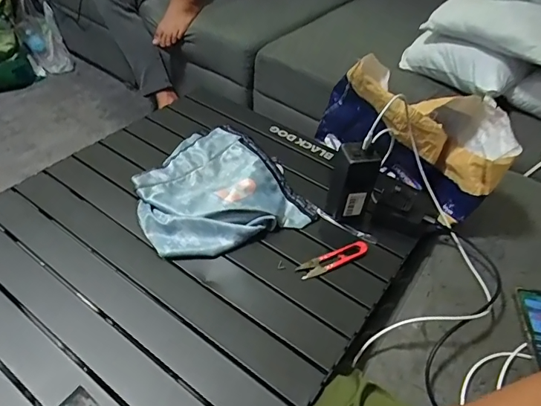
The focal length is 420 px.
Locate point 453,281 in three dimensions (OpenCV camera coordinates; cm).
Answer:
(29.3, 12.6, 67.5)

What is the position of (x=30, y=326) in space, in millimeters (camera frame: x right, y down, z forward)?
(-308, 158, 539)

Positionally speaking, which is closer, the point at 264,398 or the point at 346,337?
the point at 264,398

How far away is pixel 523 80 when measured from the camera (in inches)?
38.09

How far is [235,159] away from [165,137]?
17.1 centimetres

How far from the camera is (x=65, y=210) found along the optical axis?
684 millimetres

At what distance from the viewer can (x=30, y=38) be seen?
172.9 centimetres

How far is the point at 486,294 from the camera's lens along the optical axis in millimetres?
649

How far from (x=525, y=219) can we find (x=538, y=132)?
37.8 cm

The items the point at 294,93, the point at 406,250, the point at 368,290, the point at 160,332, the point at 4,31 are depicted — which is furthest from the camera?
the point at 4,31

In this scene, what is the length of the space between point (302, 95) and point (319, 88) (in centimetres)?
9.6

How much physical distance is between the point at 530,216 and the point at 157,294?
68.9cm

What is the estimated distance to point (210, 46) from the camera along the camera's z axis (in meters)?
1.338

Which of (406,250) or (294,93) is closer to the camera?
(406,250)

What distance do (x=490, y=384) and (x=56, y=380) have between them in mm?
554

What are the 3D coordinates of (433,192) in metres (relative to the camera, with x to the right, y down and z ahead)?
(0.291, -0.019, 0.752)

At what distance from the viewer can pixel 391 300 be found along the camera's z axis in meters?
0.675

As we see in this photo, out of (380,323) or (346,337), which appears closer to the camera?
(346,337)

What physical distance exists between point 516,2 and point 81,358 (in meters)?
0.960

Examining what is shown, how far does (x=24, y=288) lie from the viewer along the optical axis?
576 mm

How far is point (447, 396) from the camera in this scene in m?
0.565

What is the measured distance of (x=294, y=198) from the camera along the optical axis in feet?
2.393

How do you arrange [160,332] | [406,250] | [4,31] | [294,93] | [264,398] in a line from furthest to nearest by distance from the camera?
[4,31]
[294,93]
[406,250]
[160,332]
[264,398]
